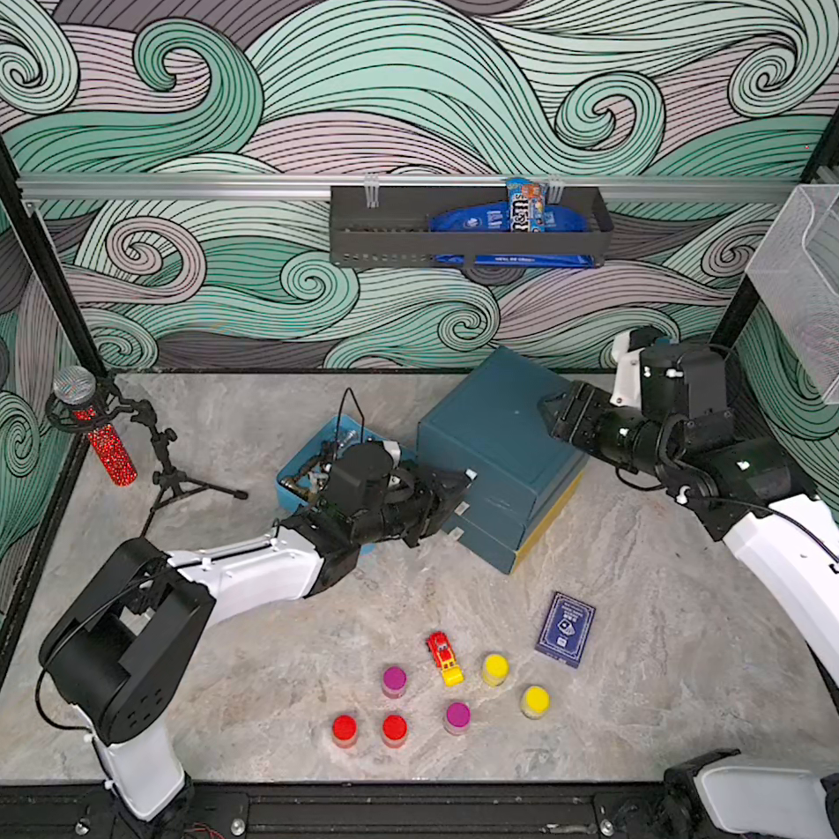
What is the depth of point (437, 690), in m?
0.859
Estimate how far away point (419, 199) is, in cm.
95.9
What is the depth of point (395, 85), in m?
0.875
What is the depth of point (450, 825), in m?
0.760
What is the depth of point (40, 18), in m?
0.813
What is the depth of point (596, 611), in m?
0.915
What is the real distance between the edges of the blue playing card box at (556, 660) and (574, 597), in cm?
9.2
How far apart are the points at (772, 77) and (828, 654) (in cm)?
78.3
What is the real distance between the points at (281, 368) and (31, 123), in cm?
56.8
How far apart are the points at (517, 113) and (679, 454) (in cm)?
59.1
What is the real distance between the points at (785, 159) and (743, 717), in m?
0.800
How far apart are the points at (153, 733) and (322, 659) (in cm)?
34.9
